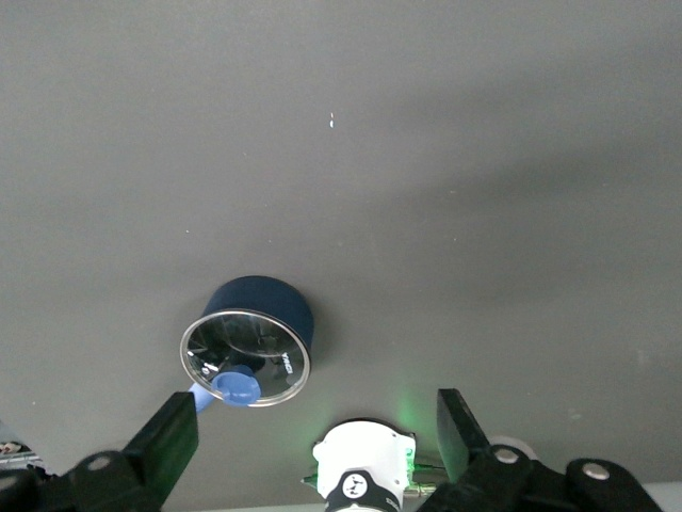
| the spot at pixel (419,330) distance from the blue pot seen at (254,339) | 23.8 cm. |
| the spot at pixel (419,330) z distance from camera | 60.2 cm. |
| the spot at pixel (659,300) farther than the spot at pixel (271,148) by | 7.7 cm. |
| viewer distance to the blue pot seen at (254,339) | 51.6 cm. |
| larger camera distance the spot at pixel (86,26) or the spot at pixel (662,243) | The spot at pixel (662,243). |
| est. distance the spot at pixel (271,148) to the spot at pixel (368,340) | 31.0 cm. |
